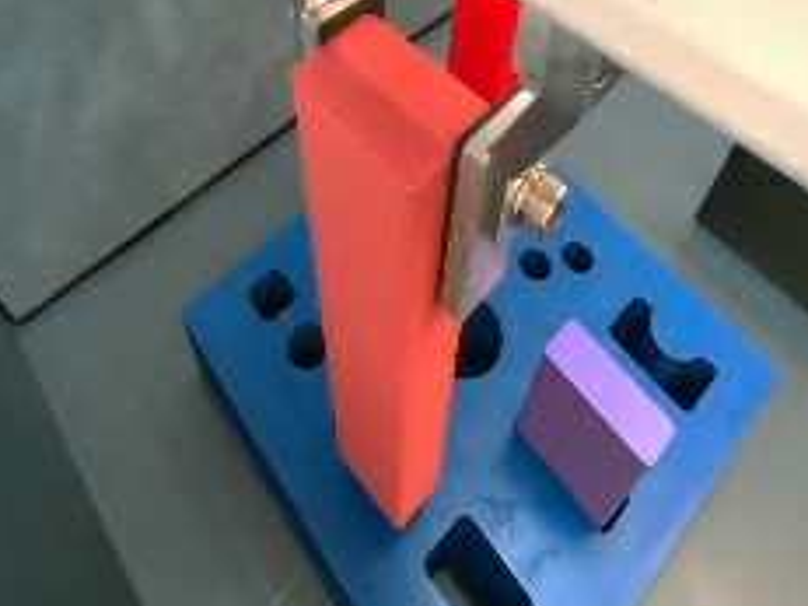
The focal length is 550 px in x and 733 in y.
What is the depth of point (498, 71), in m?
0.28
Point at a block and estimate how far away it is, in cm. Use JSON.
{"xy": [585, 415], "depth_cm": 22.3}
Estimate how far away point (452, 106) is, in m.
0.12
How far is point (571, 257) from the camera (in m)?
0.33
